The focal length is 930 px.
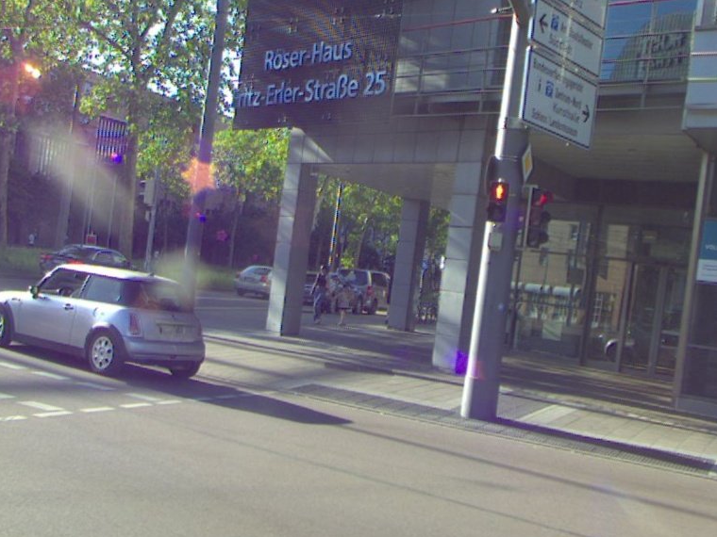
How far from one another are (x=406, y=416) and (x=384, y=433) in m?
1.91

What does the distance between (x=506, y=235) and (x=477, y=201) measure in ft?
15.6

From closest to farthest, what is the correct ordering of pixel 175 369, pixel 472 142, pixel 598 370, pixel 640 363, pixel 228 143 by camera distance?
1. pixel 175 369
2. pixel 472 142
3. pixel 598 370
4. pixel 640 363
5. pixel 228 143

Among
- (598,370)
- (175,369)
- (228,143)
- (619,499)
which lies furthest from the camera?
(228,143)

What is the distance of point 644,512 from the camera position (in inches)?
323

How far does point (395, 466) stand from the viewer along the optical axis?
28.4 feet

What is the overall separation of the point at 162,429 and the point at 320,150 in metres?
12.9

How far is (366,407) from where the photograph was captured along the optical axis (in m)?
13.0

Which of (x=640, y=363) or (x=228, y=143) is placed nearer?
(x=640, y=363)

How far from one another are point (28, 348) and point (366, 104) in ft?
26.0

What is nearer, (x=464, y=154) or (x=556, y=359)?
(x=464, y=154)

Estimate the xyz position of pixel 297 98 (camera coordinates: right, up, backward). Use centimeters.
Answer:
(-130, 345, -1961)

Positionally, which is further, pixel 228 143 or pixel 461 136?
pixel 228 143

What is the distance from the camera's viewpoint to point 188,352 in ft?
41.2

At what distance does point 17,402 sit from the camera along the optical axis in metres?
8.98

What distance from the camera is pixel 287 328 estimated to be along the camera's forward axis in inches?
854

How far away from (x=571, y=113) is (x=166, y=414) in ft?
24.2

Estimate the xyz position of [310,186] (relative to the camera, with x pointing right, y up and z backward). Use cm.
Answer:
(-116, 187, -2195)

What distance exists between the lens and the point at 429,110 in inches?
700

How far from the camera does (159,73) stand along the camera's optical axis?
134 feet

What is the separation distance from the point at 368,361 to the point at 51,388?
8617 millimetres

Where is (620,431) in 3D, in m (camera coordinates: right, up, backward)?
(3.62, -2.19, -13.26)

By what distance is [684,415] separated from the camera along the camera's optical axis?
1547 cm
